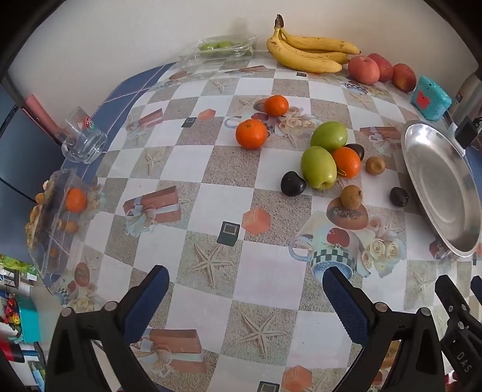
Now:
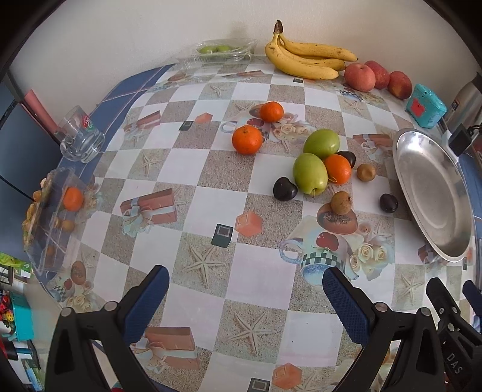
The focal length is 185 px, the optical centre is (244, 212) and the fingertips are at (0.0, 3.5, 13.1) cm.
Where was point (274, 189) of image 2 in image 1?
[282, 184]
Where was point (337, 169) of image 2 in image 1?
[346, 162]
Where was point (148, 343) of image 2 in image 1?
[153, 346]
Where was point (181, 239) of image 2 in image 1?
[186, 238]
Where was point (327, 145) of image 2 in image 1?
[335, 137]
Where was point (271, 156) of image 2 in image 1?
[277, 150]
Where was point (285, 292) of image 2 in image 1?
[295, 291]
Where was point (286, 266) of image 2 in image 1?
[296, 264]
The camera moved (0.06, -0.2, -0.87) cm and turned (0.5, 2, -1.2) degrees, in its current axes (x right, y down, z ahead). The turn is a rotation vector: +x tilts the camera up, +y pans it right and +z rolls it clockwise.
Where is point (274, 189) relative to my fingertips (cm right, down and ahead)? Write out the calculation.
In image 1: (282, 184)
Lens distortion: small
With the camera's turn undone = (282, 184) rotated by (-0.5, -2, 1.2) degrees = (276, 187)
Disparity in x = 276 − 274 = 2 px, too small to triangulate
Estimated depth ≈ 20.4 cm
Right of the camera = (x − centre x) × depth ÷ focal length = (274 − 244) × 20.4 ÷ 185 = 3.3 cm
Down from the camera = (y − centre y) × depth ÷ focal length = (189 − 212) × 20.4 ÷ 185 = -2.5 cm
Offset = (right, down, depth) − fingertips = (3.3, -2.5, 20.4) − (0.0, 3.5, 13.1) = (3.3, -6.0, 7.3) cm
Is that point where the fingertips would close? no
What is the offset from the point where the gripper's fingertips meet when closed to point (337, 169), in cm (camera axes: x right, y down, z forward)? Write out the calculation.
In image 1: (346, 162)
Lens distortion: too large to triangulate
Estimated depth ≈ 19.0 cm
Right of the camera ≈ 10.7 cm
Down from the camera ≈ -4.9 cm
Offset = (right, down, depth) − fingertips = (10.7, -4.9, 19.0) − (0.0, 3.5, 13.1) = (10.7, -8.4, 5.9) cm
Is that point where the fingertips would close? no
